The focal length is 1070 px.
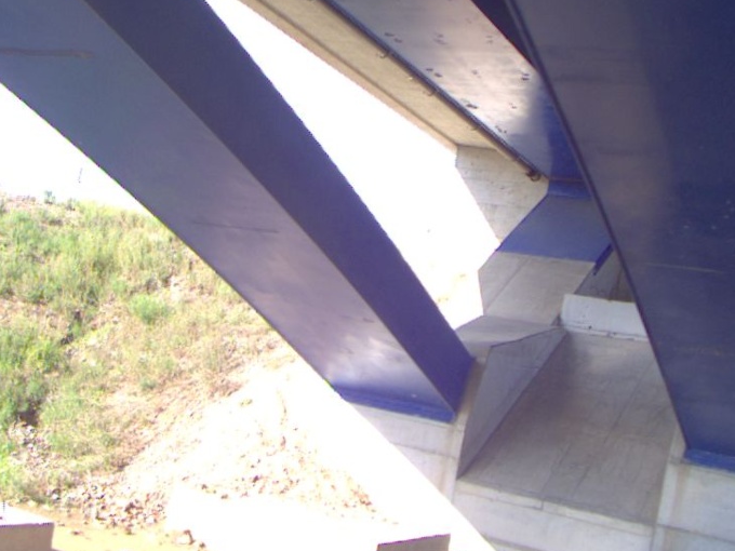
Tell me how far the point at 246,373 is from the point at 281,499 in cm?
448

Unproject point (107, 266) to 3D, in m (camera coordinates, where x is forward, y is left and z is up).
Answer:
(22.43, 5.51, 0.17)

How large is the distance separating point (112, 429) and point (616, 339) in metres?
8.22

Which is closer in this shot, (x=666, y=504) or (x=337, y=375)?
(x=666, y=504)

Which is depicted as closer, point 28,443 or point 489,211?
point 28,443

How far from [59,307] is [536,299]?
29.5 feet

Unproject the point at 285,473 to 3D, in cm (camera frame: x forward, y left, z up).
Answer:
(1484, 116, -270)

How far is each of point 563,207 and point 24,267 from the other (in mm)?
10901

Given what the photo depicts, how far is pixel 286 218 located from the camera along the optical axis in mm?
10675

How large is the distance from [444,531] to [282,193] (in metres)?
5.66

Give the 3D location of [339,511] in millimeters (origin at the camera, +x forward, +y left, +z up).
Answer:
(13787, 365, -2989)

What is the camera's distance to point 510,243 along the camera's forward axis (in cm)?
2083

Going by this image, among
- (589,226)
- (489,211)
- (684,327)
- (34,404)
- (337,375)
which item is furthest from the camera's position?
(489,211)

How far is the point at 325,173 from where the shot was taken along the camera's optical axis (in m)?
10.9

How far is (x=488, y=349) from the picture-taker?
49.6 feet

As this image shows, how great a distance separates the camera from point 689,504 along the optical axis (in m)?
13.2

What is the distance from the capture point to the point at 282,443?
15585mm

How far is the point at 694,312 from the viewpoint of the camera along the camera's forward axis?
9918 millimetres

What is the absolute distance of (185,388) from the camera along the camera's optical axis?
17.6 meters

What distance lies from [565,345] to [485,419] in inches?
119

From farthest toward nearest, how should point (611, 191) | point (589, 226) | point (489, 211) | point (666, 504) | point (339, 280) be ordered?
point (489, 211), point (589, 226), point (666, 504), point (339, 280), point (611, 191)

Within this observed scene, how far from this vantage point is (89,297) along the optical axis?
21.1 meters

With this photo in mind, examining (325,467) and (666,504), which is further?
(325,467)
